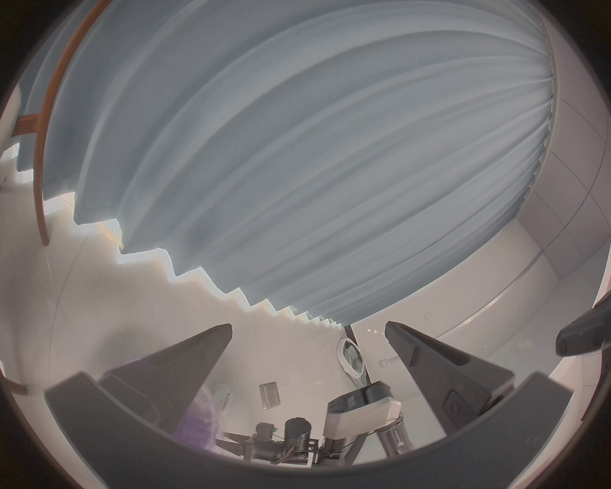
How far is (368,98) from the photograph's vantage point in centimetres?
28.4

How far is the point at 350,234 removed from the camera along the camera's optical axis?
2.005 feet

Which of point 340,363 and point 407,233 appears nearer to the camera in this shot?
point 407,233

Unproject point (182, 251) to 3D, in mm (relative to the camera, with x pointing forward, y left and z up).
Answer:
(480, 418, -23)

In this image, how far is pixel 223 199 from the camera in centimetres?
41.5

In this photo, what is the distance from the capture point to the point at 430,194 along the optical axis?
1.673ft

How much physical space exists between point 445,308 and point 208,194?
2145 mm

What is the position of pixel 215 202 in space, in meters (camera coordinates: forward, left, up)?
(0.418, 0.251, 0.115)

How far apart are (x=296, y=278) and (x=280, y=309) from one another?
35.2cm

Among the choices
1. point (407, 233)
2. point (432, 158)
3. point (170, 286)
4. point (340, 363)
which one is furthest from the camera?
point (340, 363)

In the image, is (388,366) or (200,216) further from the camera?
(388,366)

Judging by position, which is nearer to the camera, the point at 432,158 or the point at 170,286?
the point at 432,158

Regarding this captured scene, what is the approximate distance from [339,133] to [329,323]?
161.3 cm

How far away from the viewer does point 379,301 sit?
4.525ft

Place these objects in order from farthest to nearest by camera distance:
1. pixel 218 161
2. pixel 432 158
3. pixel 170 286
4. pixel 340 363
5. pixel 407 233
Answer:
1. pixel 340 363
2. pixel 407 233
3. pixel 170 286
4. pixel 432 158
5. pixel 218 161

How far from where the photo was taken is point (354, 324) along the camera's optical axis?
5.968ft

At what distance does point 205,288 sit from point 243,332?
0.262m

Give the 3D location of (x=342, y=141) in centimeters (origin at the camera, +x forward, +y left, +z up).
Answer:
(32.8, -8.4, 22.9)

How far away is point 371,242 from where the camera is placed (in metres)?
0.624

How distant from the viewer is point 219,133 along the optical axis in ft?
0.804

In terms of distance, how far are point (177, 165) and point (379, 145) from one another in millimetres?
492

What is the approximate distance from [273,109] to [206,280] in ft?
2.256

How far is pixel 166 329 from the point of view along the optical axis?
0.410 metres
